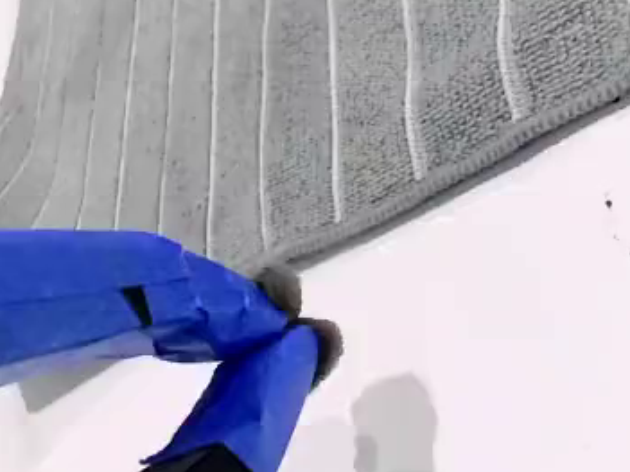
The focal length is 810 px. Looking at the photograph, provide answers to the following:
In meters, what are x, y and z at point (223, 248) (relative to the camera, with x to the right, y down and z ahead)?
(-0.024, 0.003, 0.217)

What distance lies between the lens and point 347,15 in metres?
0.203

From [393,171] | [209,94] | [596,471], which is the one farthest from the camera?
[209,94]

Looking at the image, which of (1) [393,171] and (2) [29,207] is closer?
(1) [393,171]

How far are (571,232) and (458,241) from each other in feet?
0.081

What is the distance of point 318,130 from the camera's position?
200 mm

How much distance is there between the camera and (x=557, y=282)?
0.144 meters

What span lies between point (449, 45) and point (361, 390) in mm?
76

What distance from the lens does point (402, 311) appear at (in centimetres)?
16.6

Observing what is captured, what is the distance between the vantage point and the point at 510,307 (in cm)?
14.9

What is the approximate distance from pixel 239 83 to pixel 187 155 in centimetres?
2.7

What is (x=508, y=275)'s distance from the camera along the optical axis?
151 millimetres

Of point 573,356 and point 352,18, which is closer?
point 573,356

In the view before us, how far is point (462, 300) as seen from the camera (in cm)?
15.7

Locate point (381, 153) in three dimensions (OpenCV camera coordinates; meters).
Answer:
(0.015, -0.018, 0.180)

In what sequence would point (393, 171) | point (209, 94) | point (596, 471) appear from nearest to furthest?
point (596, 471) → point (393, 171) → point (209, 94)

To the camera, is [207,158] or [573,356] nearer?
[573,356]

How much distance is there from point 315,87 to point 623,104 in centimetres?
8.4

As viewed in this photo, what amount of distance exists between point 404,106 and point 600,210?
0.054 metres

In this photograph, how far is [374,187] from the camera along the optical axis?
180 millimetres

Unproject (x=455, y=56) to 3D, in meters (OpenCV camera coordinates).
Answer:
(0.030, -0.038, 0.171)

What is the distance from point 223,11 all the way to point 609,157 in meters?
0.148

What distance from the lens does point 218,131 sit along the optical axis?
23.5cm
